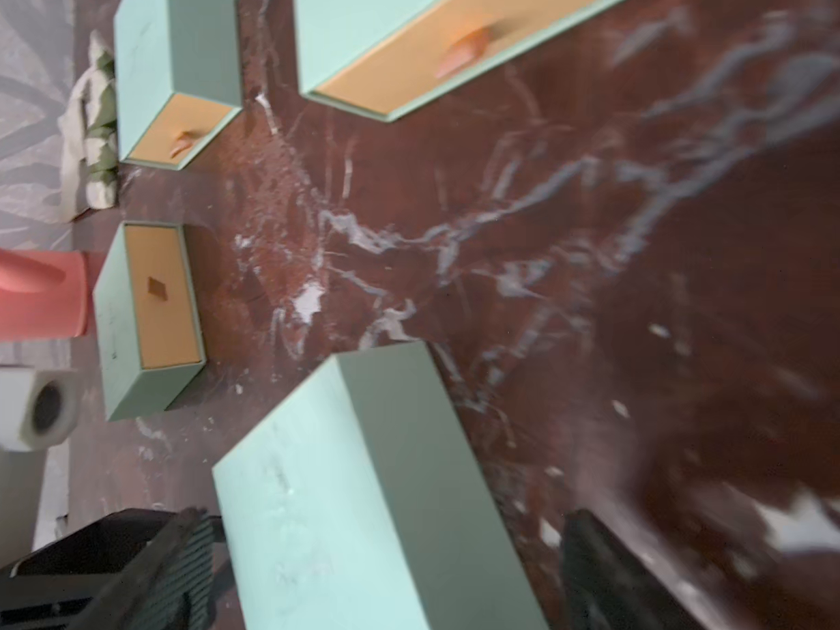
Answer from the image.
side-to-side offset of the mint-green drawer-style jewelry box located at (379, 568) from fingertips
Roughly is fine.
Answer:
1 millimeter to the left
